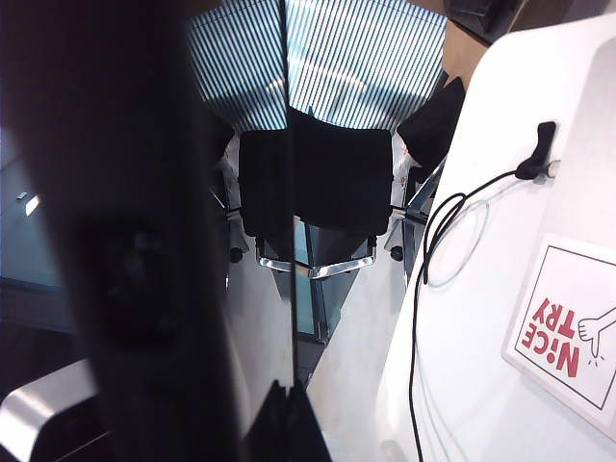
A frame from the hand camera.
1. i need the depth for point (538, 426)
Around 30.0 cm.
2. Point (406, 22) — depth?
Around 196.9 cm.
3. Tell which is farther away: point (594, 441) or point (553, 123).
Point (553, 123).
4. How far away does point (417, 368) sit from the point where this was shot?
Around 46.9 cm.
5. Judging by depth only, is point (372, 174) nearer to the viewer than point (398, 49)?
Yes.
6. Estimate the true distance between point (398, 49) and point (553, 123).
Around 182.4 cm.
